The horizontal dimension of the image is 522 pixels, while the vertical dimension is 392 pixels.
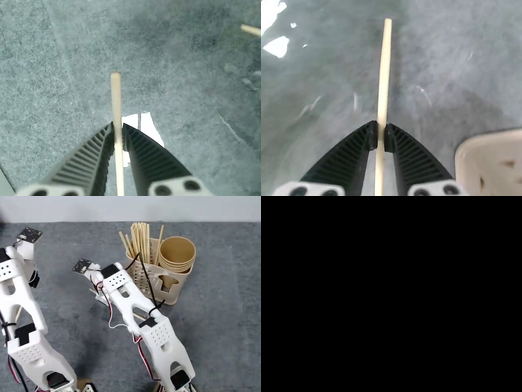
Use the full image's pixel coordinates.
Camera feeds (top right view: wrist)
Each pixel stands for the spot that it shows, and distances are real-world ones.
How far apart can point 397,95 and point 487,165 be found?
9.5 centimetres

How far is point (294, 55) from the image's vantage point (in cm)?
11.6

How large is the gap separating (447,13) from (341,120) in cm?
10.1

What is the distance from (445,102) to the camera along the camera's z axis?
134mm

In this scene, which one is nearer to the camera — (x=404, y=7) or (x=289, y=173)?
(x=404, y=7)

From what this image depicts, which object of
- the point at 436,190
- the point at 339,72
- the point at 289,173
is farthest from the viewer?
the point at 289,173

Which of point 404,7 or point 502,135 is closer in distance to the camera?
point 404,7

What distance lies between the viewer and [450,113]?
138 millimetres

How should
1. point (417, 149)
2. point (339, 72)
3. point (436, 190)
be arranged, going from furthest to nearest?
point (339, 72)
point (417, 149)
point (436, 190)

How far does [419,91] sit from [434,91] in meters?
0.01

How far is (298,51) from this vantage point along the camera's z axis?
11.5cm

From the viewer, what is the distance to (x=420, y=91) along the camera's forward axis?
5.14 inches

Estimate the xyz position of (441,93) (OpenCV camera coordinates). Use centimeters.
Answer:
(3.3, -0.3, 13.2)

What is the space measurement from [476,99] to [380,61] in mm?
75

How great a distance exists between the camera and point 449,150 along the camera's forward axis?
0.486 feet

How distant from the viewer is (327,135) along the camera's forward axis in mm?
136

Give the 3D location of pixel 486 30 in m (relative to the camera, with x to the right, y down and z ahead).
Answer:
(0.059, -0.044, 0.120)

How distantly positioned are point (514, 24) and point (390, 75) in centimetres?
8.8

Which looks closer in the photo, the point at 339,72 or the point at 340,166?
the point at 340,166

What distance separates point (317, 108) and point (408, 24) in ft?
0.27

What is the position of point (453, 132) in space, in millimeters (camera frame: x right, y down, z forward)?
(45, 27, 143)

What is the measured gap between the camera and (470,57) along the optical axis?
0.409 feet

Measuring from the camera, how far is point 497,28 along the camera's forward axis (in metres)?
0.12
